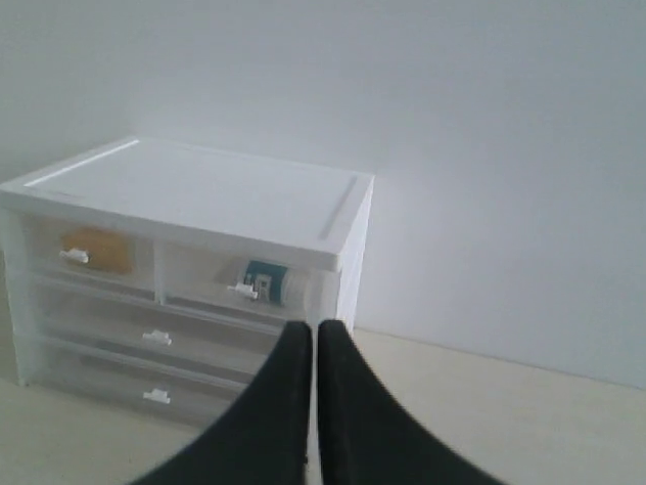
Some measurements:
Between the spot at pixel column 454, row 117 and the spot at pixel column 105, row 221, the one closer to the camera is the spot at pixel column 105, row 221.
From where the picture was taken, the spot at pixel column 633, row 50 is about 545mm away.
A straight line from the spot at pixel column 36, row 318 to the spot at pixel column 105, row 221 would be 175mm long.
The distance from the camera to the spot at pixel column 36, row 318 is 567mm.
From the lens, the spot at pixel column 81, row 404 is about 577mm away.
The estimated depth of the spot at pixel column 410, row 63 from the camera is 598mm.
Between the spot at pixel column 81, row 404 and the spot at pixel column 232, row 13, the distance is 492mm.
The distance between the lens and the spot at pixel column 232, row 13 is 617mm.
